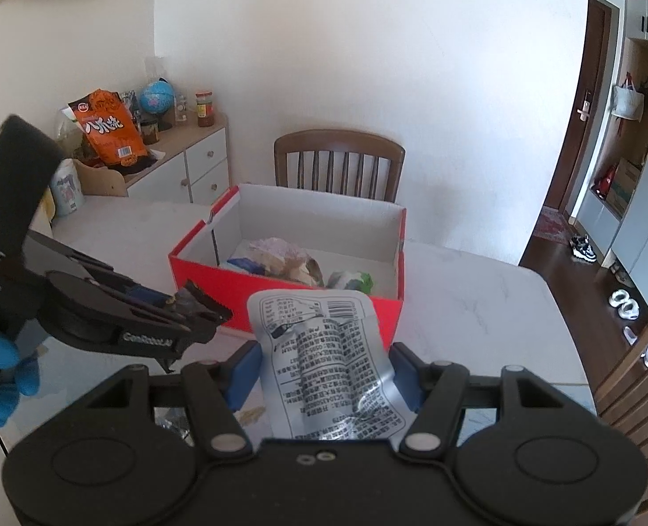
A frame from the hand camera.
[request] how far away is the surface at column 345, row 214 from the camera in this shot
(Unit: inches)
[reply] 20.5 inches
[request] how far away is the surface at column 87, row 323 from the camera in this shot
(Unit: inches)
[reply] 4.4 inches
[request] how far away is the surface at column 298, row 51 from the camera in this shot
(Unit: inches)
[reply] 38.9 inches
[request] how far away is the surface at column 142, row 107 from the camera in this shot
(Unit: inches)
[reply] 41.2 inches
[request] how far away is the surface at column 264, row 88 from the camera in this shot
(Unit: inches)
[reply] 43.1 inches
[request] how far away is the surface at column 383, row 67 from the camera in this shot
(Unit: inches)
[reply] 38.1 inches
